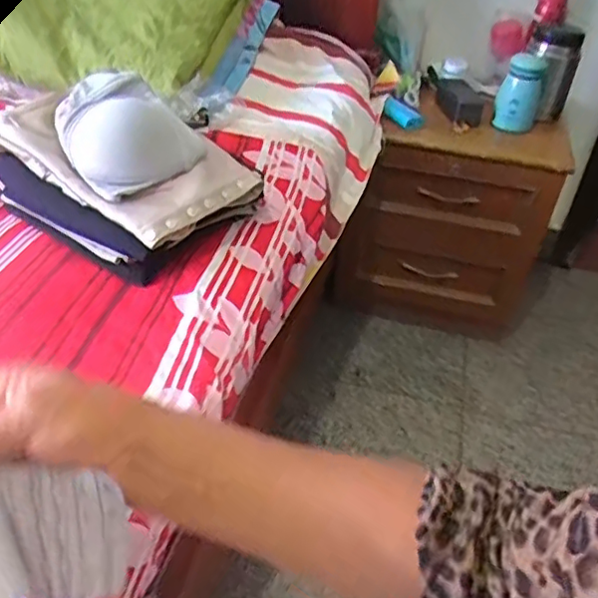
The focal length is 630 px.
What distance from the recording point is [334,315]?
4.482 ft

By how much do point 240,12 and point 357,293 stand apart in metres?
0.607

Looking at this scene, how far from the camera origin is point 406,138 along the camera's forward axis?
3.917 ft

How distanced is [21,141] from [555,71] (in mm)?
940

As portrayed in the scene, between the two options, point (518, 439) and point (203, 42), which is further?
point (518, 439)

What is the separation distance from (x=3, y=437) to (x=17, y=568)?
6.2 cm

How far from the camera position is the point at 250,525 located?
355 mm

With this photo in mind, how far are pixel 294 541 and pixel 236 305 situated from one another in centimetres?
38.0

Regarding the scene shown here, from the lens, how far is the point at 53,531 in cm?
32.2

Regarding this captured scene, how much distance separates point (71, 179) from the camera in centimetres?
72.2

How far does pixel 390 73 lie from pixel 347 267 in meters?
0.408

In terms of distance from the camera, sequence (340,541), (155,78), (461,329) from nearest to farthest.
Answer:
1. (340,541)
2. (155,78)
3. (461,329)

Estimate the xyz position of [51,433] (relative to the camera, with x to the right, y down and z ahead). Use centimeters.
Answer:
(-12.4, 6.7, 31.5)

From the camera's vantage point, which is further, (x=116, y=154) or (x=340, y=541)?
(x=116, y=154)

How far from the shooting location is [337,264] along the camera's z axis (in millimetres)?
1327

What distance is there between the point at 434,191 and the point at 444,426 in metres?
0.456

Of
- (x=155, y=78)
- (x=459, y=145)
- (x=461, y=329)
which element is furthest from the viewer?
(x=461, y=329)

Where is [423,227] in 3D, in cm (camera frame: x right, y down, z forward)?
(25.4, -14.6, 128.6)

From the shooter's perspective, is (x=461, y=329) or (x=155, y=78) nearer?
(x=155, y=78)

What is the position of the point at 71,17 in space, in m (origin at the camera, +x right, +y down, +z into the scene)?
(-0.390, -0.483, 1.075)

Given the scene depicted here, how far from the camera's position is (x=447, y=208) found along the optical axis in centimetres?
125.0

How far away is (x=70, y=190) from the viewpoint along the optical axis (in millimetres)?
720

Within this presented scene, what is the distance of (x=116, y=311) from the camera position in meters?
0.673
